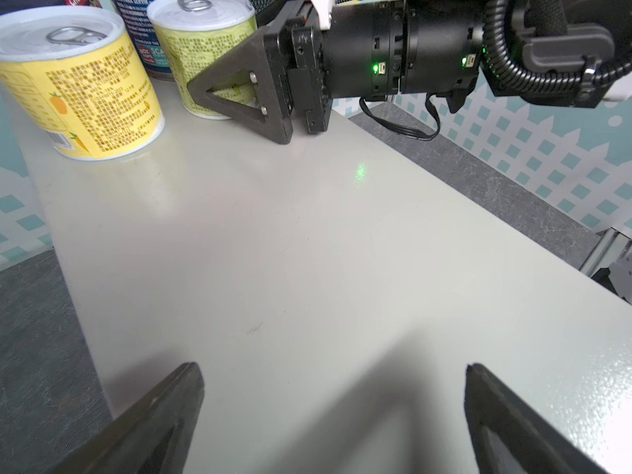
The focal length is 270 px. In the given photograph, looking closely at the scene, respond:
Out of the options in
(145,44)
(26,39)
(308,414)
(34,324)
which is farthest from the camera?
(34,324)

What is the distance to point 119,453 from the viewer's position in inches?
2.65

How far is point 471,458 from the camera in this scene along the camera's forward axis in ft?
0.324

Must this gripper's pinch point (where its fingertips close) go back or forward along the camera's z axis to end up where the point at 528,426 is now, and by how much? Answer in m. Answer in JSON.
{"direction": "back", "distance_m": 0.031}

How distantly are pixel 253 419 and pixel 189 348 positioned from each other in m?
0.040

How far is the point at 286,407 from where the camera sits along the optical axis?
4.29 inches

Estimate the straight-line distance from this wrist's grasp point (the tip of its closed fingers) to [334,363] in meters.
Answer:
0.023

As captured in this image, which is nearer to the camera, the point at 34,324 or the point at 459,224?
the point at 459,224

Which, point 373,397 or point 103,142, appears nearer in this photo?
point 373,397

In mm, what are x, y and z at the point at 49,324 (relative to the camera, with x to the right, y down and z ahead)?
(-455, 139, 487)

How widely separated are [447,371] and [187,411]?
0.104m

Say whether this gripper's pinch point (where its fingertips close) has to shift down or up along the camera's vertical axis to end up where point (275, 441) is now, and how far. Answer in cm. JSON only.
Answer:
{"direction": "down", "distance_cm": 2.4}

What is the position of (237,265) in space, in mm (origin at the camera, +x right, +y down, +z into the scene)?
(-41, 14, 145)

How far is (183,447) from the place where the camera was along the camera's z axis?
93 millimetres

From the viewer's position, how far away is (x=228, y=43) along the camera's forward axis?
18.7cm

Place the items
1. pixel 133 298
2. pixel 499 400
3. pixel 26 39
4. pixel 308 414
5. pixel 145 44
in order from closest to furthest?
pixel 499 400
pixel 308 414
pixel 133 298
pixel 26 39
pixel 145 44

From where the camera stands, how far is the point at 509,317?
0.419 feet

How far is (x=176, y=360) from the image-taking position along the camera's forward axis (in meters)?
0.119

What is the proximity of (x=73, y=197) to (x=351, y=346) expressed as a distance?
18.6 centimetres

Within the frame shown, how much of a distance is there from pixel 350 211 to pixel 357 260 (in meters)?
0.034

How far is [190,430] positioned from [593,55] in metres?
0.264

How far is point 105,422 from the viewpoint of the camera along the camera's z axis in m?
0.407

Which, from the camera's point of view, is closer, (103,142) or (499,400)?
(499,400)

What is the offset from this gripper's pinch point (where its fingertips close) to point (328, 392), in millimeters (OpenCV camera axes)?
(1, 12, 16)

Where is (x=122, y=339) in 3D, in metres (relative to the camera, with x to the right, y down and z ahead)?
(-0.086, 0.042, 0.125)

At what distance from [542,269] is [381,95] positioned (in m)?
0.147

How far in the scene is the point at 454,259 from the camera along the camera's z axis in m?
0.147
